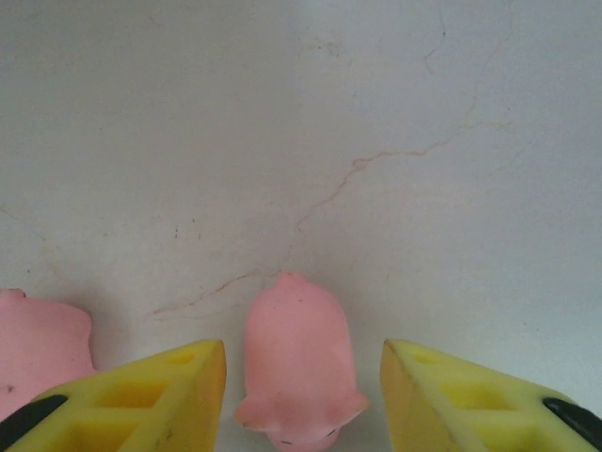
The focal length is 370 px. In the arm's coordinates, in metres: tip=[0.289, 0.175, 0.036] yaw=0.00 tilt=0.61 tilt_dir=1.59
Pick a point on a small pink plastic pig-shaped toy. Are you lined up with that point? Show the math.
Small pink plastic pig-shaped toy: pixel (304, 395)
Where the gripper would land if lowered vertically: (304, 358)
Gap right in the picture: about 0.000 m
Gap up in the picture: about -0.008 m
Picture right, in the arm's axes = (cos(yaw), sin(yaw)) = (cos(0.00), sin(0.00)) = (1.000, 0.000)
Picture up, in the arm's axes = (-sin(yaw), cos(yaw)) = (0.000, 1.000)
Move = gap right * picture right + gap up * picture up = 0.000 * (1.000, 0.000) + (-0.008) * (0.000, 1.000) = (0.000, -0.008) m
Goal = tip + move = (0.289, 0.175) + (0.000, -0.008) = (0.289, 0.167) m
Distance to move = sqrt(0.000^2 + (-0.008)^2) = 0.008 m
Lined up (within 0.02 m)? 0.008 < 0.02, so yes
